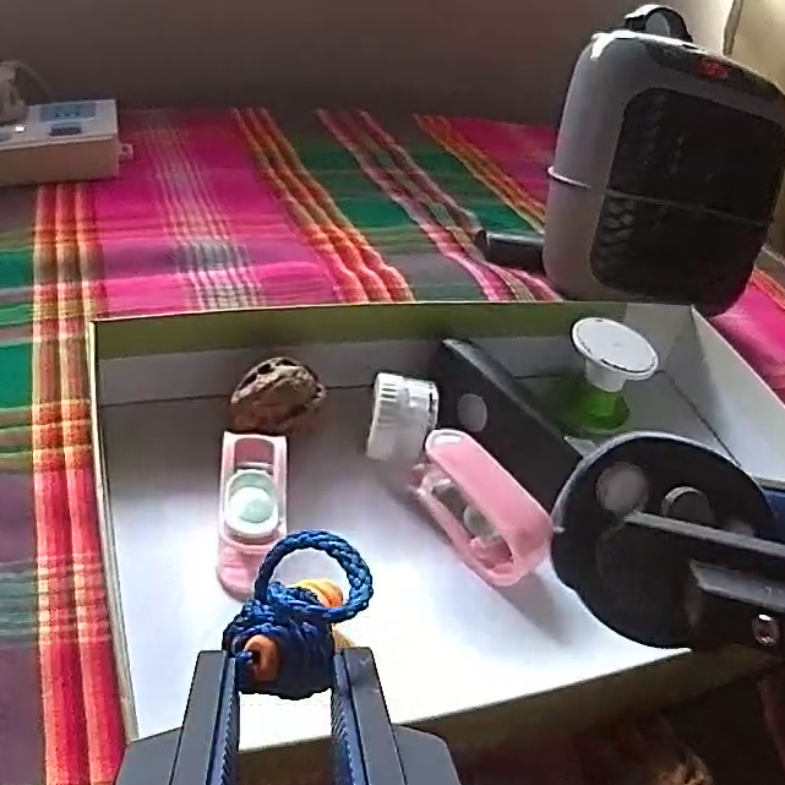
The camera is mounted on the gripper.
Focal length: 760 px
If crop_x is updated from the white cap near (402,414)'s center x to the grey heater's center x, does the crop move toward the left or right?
right
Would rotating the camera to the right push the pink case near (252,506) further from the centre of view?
yes
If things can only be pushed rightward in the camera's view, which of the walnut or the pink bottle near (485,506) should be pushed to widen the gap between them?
the pink bottle
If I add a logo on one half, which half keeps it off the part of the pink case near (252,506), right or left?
right
